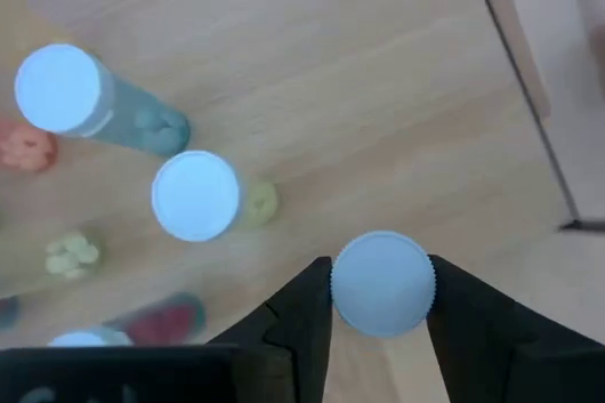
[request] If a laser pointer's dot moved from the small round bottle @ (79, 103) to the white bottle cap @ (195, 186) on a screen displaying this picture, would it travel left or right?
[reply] Right
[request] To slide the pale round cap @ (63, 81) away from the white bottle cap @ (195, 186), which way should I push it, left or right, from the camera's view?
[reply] Left
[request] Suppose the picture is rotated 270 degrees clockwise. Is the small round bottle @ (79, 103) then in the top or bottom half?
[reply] Bottom
